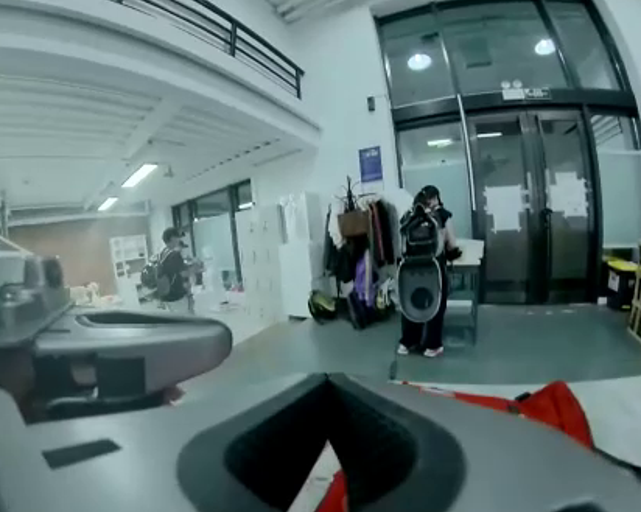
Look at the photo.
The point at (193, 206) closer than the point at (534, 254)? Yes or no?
No
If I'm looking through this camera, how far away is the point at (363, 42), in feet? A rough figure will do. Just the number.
9
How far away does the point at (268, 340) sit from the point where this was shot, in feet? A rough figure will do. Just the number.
9
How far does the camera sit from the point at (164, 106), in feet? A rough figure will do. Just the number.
6
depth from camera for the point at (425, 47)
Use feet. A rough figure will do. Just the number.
8
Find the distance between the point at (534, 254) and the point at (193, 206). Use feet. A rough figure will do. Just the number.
21
